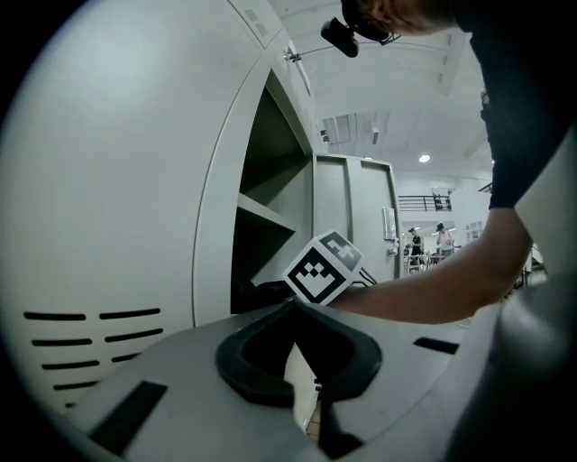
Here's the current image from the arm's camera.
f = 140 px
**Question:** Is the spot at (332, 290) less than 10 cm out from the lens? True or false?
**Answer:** False

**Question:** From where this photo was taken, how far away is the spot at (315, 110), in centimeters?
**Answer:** Roughly 44 cm

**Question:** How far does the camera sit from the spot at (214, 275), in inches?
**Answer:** Roughly 3 in

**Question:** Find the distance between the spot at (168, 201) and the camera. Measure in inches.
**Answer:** Roughly 2 in

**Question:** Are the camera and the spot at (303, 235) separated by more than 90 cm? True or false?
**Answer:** False

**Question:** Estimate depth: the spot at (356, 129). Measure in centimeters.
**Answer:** Roughly 350 cm

